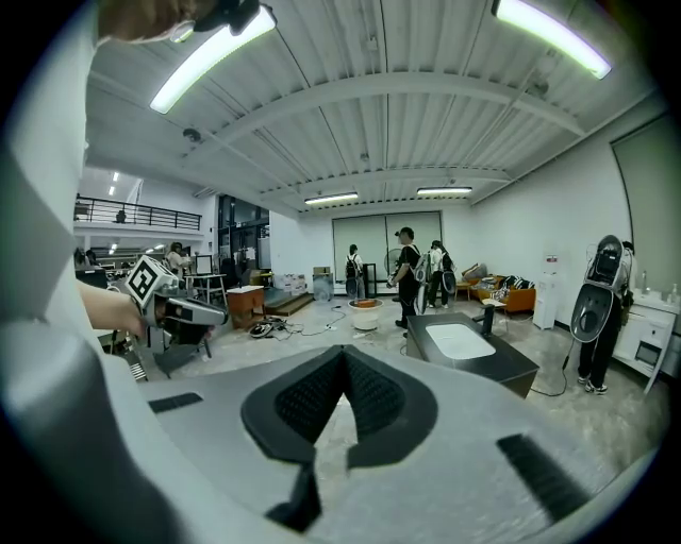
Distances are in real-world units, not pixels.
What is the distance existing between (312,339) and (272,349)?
617 millimetres

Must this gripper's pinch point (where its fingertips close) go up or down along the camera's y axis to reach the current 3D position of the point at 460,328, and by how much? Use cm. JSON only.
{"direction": "down", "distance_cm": 35.7}

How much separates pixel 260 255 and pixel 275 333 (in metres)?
4.525

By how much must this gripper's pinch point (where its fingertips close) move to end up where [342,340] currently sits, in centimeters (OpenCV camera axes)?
(-1.0, 107.9, 222.0)

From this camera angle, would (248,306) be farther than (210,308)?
Yes

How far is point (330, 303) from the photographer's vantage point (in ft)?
14.652

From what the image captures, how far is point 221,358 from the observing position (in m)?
1.724

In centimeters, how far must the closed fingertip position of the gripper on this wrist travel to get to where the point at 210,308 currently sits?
25.6

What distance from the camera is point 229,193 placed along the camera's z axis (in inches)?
105.62

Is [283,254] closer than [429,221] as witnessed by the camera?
No

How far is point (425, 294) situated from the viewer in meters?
2.112

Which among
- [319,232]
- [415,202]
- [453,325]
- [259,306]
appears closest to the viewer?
[453,325]

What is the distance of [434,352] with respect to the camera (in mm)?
694

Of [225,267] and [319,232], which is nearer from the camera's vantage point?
[225,267]

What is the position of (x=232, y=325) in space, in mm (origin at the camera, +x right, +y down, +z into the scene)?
(-2214, 1189, 2754)

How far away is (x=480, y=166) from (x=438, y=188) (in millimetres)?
975

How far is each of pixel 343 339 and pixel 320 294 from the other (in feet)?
8.375

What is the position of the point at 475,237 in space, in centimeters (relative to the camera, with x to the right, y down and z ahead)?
(398.4, -87.5, 404.5)

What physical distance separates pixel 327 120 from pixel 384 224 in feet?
12.109

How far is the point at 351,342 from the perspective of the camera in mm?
2241

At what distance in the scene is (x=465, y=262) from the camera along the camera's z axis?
416.0cm

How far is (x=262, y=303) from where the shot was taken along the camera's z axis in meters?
3.090

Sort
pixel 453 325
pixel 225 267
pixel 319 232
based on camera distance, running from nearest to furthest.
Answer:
pixel 453 325, pixel 225 267, pixel 319 232

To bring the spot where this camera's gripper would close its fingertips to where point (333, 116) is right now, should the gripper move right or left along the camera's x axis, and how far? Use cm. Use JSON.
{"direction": "left", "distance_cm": 10.5}

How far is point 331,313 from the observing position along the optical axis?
3.553 meters

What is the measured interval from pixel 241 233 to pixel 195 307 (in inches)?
298.66

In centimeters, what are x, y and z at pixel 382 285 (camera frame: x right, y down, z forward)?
(124.5, 59.9, 500.1)
